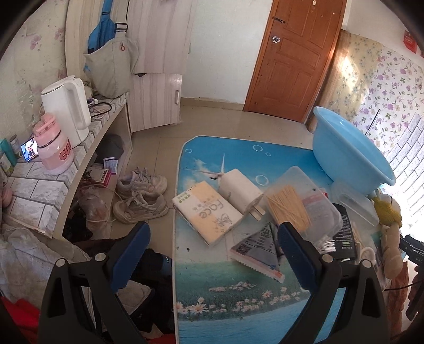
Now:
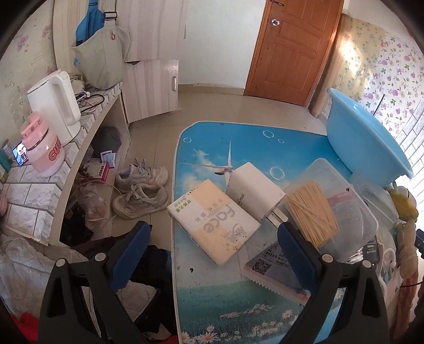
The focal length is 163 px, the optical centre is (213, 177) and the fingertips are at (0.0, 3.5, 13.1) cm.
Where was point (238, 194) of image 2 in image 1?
[227, 193]
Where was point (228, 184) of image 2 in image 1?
[219, 185]
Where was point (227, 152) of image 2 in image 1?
[221, 162]
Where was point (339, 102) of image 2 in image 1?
[319, 119]
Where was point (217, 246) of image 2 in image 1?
[208, 228]
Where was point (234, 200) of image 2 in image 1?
[223, 197]
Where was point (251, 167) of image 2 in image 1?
[237, 172]
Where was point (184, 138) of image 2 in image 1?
[186, 149]
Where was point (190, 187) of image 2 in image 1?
[190, 186]
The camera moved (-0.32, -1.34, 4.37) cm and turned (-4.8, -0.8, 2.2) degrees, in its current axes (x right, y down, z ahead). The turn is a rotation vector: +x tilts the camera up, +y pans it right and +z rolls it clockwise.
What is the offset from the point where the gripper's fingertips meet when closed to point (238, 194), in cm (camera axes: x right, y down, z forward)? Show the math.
Same point in image 1: (227, 193)
Lens distortion: too large to triangulate
Depth by eye: about 13.8 cm
Right of the camera = (x - centre x) * depth / focal length = (238 - 213) * 13.8 / 163 = 2.1 cm
Down from the camera = (y - centre y) * depth / focal length = (194 - 177) * 13.8 / 163 = 1.4 cm
From the fingertips = (right, down, depth) - fingertips = (2.1, 1.4, 13.8) - (0.0, 3.5, 13.1) = (2.1, -2.1, 0.7) cm
Would closing now pinch that exact spot? maybe
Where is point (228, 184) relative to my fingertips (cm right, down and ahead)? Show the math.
Same point in image 1: (219, 185)
Lens distortion: small
With the camera's turn undone = (219, 185) rotated by (4.8, 0.8, -2.2) degrees = (221, 171)
Parallax in y = 171 - 184 = -13 px
Pixels from centre = 171 - 177 = -6 px
Depth = (focal length * move down - pixels from centre * move ahead) / parallax = (163 * (-1.34) - (-6) * 4.37) / (-13) = (-218.42 - (-26.22)) / (-13) = -192.2 / (-13) = 14.8 cm
Right of the camera = (x - centre x) * depth / focal length = (228 - 213) * 14.8 / 163 = 1.4 cm
Down from the camera = (y - centre y) * depth / focal length = (184 - 177) * 14.8 / 163 = 0.6 cm
From the fingertips = (right, down, depth) - fingertips = (1.4, 0.6, 14.8) - (0.0, 3.5, 13.1) = (1.4, -2.9, 1.7) cm
Would closing now pinch that exact spot? no
